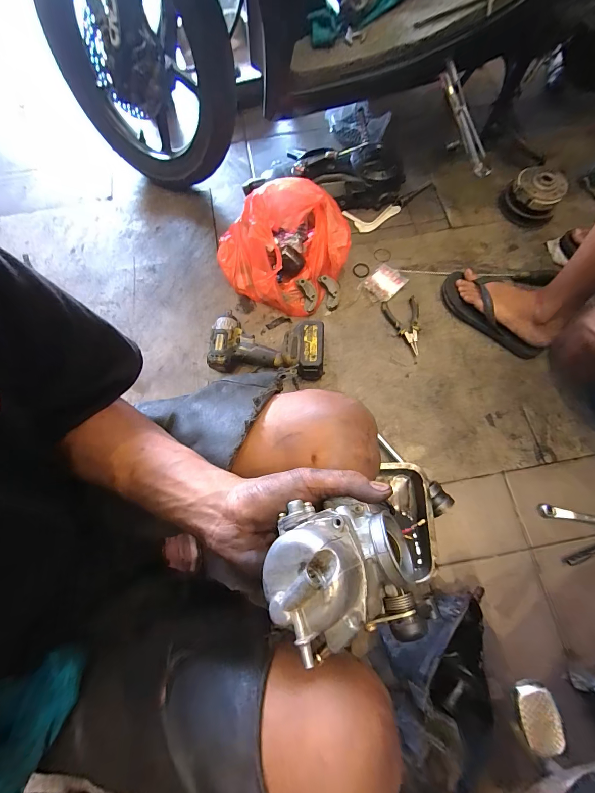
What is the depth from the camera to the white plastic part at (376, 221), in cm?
88.3
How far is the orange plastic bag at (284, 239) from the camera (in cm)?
79.6
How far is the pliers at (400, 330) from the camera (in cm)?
77.4
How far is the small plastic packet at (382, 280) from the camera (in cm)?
81.0
